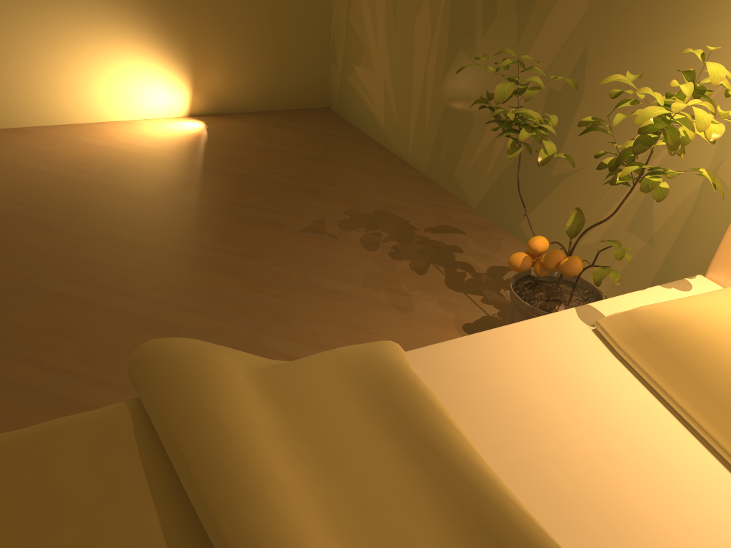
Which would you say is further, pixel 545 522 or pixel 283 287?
pixel 283 287

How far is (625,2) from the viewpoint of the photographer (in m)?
1.96

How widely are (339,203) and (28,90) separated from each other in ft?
5.85

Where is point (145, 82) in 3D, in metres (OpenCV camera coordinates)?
(-1.21, -1.05, 3.48)

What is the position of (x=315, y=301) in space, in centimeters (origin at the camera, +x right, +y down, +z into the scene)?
(-16, 9, 210)

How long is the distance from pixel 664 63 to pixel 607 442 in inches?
51.1

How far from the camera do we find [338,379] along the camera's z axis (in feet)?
3.69

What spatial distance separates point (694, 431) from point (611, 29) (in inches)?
55.2

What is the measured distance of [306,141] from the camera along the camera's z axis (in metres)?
3.46

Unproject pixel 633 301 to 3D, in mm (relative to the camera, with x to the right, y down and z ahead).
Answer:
(640, 66, 1512)

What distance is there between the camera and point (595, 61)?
2106 mm

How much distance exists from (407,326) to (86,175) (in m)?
1.72

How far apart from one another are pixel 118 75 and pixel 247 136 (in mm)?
755

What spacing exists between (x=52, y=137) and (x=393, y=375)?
2812 millimetres

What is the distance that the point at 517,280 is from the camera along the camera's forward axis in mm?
1862

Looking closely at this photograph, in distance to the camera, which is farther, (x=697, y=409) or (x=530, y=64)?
(x=530, y=64)

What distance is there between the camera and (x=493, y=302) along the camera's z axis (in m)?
2.19

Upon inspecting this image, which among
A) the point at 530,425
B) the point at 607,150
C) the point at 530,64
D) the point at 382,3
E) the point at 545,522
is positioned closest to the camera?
the point at 545,522

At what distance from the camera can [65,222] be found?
244cm

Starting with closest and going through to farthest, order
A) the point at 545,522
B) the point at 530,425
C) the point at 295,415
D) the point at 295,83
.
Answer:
the point at 545,522
the point at 295,415
the point at 530,425
the point at 295,83

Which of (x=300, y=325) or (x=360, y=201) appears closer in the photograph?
(x=300, y=325)

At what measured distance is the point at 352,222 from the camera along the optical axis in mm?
2634

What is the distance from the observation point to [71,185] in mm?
2733
